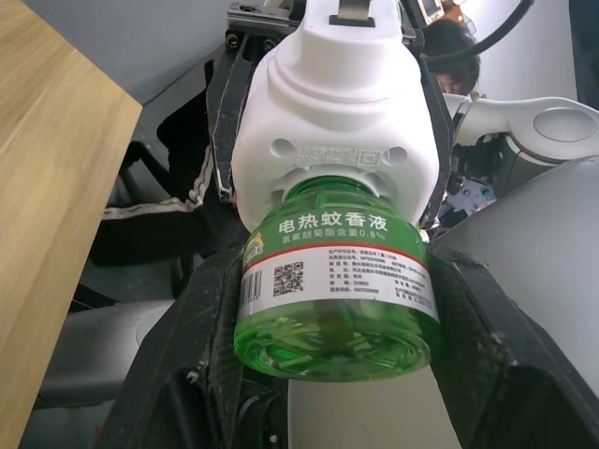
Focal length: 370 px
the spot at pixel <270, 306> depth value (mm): 65
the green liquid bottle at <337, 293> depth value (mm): 62
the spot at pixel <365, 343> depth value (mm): 72
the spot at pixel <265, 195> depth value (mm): 99
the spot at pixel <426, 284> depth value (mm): 72
